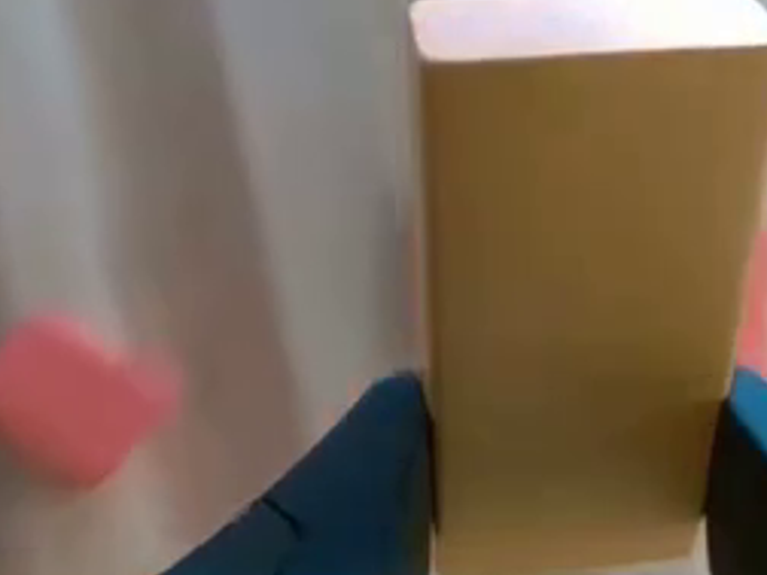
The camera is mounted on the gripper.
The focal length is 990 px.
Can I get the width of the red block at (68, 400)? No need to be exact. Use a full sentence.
The true width of the red block at (68, 400) is 4 cm.
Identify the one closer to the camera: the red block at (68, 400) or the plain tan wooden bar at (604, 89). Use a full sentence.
Checking the red block at (68, 400) against the plain tan wooden bar at (604, 89), the one with less depth is the plain tan wooden bar.
